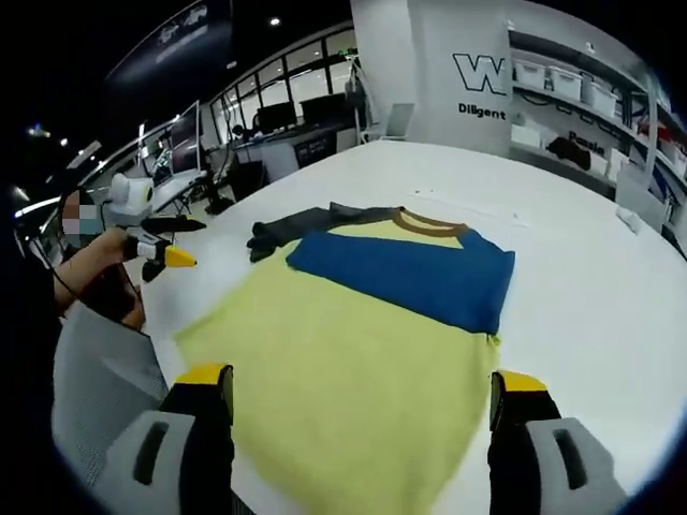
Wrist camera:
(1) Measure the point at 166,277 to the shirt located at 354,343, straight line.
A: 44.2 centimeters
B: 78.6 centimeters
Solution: A
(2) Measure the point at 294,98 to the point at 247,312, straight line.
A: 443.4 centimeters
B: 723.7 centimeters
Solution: A
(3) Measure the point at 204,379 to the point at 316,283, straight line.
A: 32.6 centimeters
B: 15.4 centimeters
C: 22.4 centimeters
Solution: C
